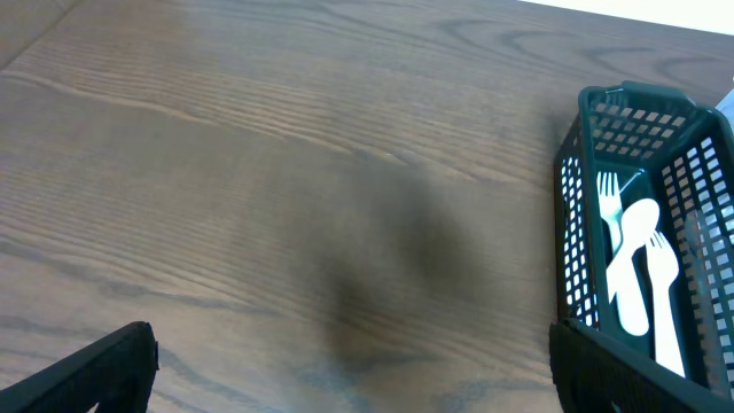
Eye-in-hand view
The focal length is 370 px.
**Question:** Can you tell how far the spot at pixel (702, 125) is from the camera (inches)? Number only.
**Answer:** 13.3

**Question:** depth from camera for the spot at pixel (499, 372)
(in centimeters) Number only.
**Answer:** 30.0

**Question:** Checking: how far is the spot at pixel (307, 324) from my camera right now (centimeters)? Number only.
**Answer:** 31.5

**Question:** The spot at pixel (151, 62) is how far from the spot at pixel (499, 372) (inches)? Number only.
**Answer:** 20.8

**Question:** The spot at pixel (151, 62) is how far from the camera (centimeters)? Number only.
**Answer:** 47.1

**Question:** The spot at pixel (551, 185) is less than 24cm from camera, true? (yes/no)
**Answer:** no

